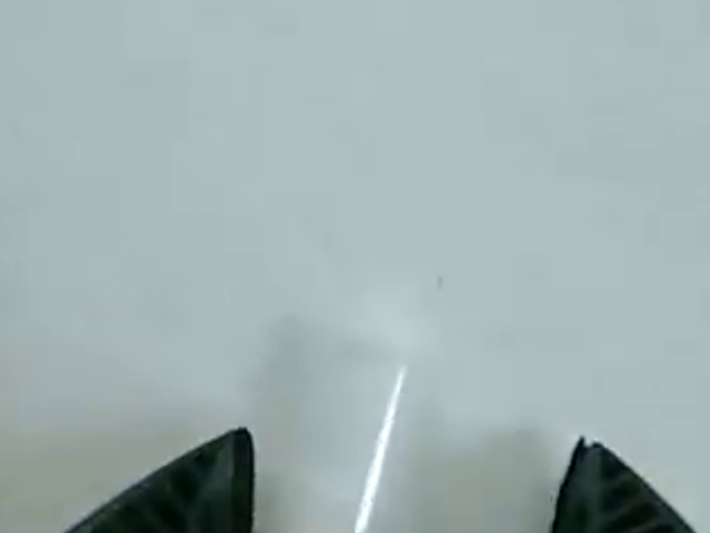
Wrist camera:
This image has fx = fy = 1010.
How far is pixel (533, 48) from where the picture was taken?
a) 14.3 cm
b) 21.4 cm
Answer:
a
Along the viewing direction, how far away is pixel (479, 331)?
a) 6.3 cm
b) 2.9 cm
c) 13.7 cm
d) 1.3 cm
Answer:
c
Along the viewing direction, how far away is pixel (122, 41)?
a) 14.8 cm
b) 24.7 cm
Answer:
a
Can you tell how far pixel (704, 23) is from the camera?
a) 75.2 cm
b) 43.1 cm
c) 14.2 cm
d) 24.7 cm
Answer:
c
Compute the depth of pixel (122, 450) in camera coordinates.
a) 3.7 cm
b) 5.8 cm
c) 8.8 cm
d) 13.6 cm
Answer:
d
